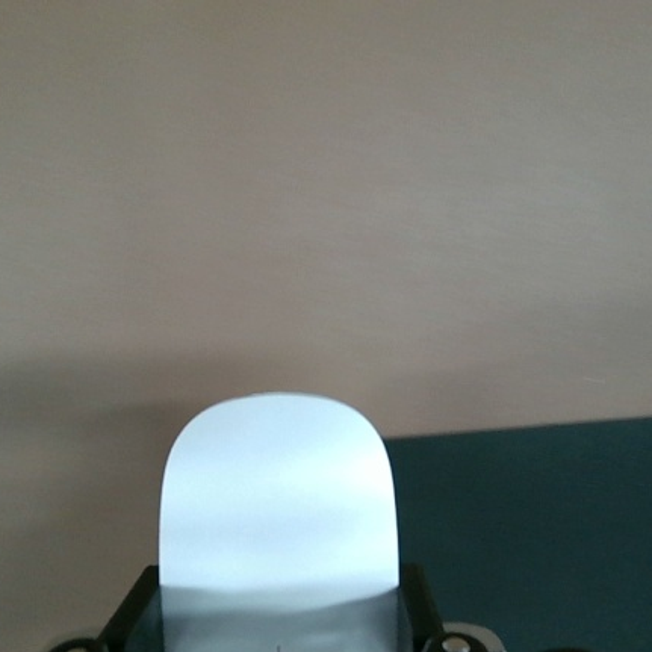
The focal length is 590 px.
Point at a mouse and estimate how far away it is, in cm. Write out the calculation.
Position in the image: (279, 530)
Opposite edges: (159, 559), (398, 559)
Span in pixels = 398 − 159 = 239 px
Physical span ≈ 5.8 cm
Distance from the camera = focal length × physical span / span in pixels = 590 × 5.8 / 239 = 14.3 cm
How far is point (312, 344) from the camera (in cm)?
24.9
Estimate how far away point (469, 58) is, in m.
0.24
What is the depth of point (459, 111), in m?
0.24
